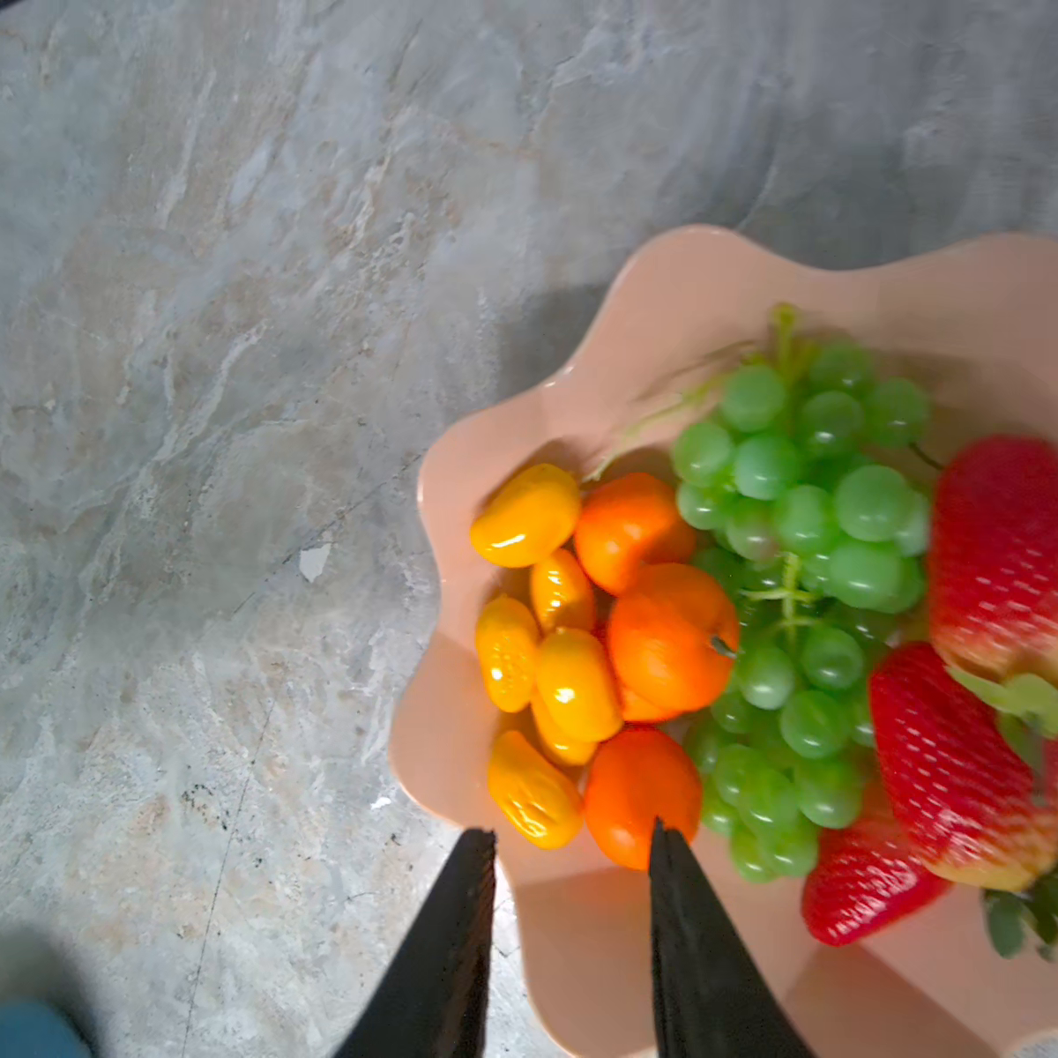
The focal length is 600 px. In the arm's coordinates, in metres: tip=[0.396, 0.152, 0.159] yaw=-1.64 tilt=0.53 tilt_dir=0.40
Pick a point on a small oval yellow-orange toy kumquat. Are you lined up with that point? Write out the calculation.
Small oval yellow-orange toy kumquat: pixel (532, 791)
Spot straight below the gripper: (636, 700)
Error right in the picture ≈ -0.037 m
Error up in the picture ≈ -0.035 m
Picture right, in the arm's axes = (cos(yaw), sin(yaw)) = (cos(-1.64), sin(-1.64)) = (-0.069, -0.998)
Picture up, in the arm's axes = (-sin(yaw), cos(yaw)) = (0.998, -0.069)
Move = error right · picture right + error up · picture up = -0.037 · (-0.069, -0.998) + (-0.035) · (0.998, -0.069) = (-0.032, 0.039) m
Target = tip + move = (0.396, 0.152) + (-0.032, 0.039) = (0.364, 0.191) m
Length of the move = √((-0.032)² + 0.039²) = 0.050 m
Lined up (within 0.02 m)? 0.050 ≥ 0.02, so no
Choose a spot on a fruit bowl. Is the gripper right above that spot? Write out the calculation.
Fruit bowl: pixel (985, 317)
Spot straight below the gripper: (636, 700)
Error right in the picture ≈ 0.097 m
Error up in the picture ≈ 0.105 m
Picture right, in the arm's axes = (cos(yaw), sin(yaw)) = (cos(-1.64), sin(-1.64)) = (-0.069, -0.998)
Picture up, in the arm's axes = (-sin(yaw), cos(yaw)) = (0.998, -0.069)
Move = error right · picture right + error up · picture up = 0.097 · (-0.069, -0.998) + 0.105 · (0.998, -0.069) = (0.098, -0.104) m
Target = tip + move = (0.396, 0.152) + (0.098, -0.104) = (0.494, 0.048) m
Length of the move = √(0.098² + (-0.104)²) = 0.143 m
Lined up (within 0.02 m)? 0.143 ≥ 0.02, so no
